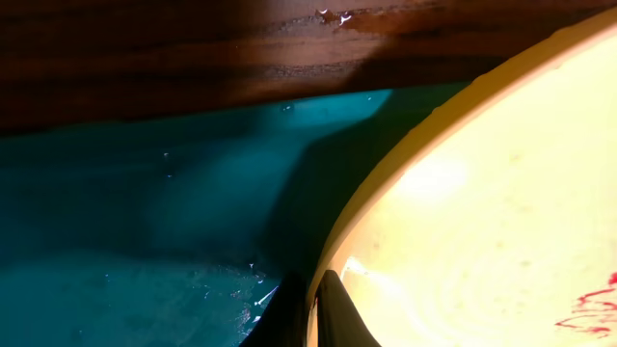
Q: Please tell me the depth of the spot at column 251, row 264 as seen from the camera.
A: Estimated at 9.2 cm.
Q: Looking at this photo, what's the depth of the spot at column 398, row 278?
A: 10.2 cm or so.
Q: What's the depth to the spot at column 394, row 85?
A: Maybe 8.0 cm.
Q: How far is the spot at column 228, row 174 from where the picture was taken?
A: 7.7 cm or so.
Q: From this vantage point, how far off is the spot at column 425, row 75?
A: It's roughly 8.1 cm from the lens.
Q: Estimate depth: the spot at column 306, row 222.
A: Approximately 8.8 cm.
